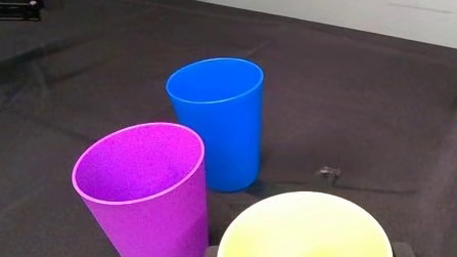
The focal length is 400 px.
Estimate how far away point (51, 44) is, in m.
0.550
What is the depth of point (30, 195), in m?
0.302
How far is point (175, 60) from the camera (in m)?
0.487
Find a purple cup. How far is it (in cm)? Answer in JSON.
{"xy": [138, 178], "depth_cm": 23.6}
